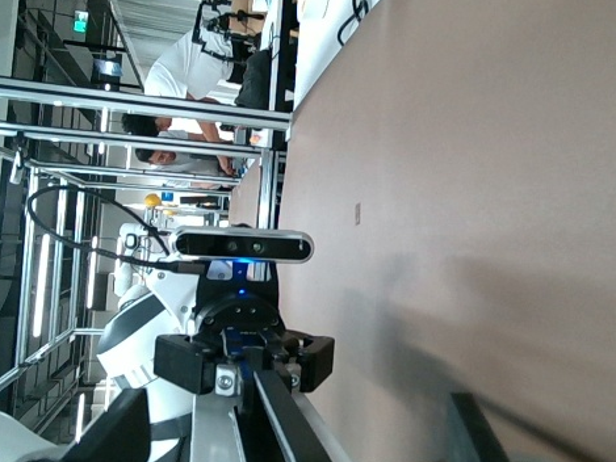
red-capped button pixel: Red-capped button not found
lens-to-bar @ column 286, row 439 distance (centimeters): 20.4
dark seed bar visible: 0
